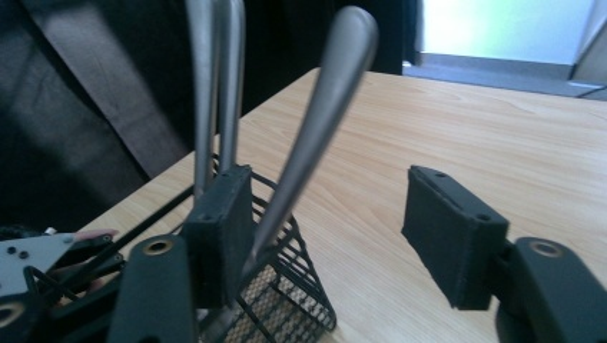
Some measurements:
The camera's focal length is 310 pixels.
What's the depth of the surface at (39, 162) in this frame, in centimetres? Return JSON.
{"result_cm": 94.5}

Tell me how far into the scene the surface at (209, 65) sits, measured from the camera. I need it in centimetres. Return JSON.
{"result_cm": 15.7}

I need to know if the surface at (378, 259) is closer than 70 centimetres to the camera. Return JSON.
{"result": true}

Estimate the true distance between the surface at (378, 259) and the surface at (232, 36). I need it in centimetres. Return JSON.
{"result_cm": 21.1}

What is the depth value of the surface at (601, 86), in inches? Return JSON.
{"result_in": 51.7}

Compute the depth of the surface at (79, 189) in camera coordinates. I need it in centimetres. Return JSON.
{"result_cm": 104.6}

